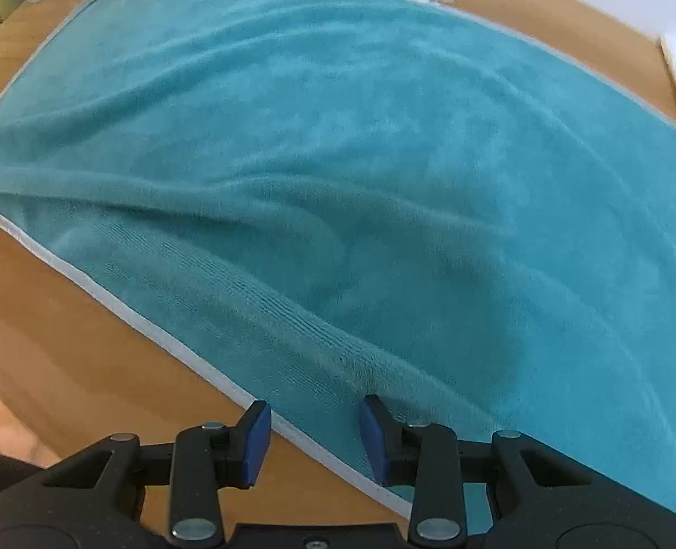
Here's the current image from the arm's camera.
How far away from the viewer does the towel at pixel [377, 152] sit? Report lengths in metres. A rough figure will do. roughly 0.20 metres
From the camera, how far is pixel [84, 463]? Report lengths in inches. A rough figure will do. roughly 3 inches
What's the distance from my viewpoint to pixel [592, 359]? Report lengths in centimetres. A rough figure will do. roughly 16 centimetres
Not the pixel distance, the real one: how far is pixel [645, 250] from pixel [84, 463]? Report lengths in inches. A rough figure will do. roughly 10 inches
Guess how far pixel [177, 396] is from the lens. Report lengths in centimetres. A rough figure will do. roughly 17 centimetres
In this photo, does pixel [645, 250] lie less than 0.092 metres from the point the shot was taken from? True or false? false
